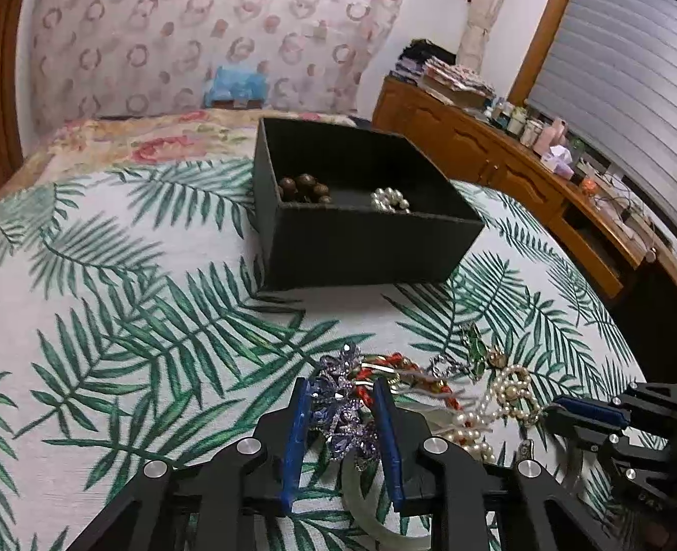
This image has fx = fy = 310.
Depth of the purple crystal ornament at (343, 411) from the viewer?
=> 11.5 cm.
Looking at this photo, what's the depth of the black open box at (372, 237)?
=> 16.2 cm.
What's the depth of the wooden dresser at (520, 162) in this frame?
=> 113.8 cm.
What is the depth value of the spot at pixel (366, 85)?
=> 190.7 cm.
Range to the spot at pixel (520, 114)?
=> 137.7 cm.
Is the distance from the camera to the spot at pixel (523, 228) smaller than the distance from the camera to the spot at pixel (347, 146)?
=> No.
